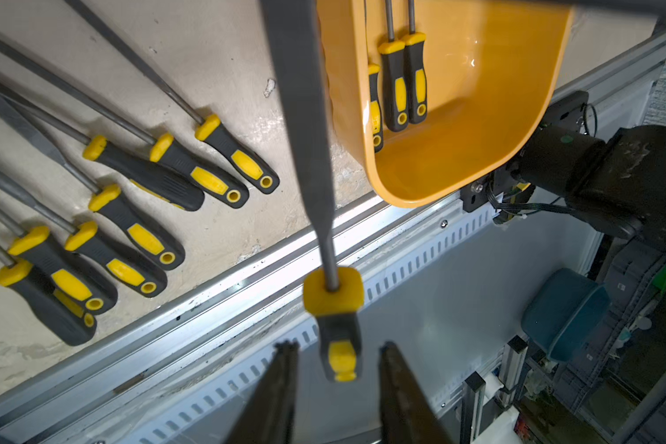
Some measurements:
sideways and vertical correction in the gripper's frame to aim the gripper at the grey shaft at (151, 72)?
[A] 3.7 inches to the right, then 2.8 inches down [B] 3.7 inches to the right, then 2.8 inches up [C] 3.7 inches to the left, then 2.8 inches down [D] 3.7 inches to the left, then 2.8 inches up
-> D
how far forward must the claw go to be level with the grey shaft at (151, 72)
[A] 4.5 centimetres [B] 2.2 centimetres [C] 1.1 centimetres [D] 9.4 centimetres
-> D
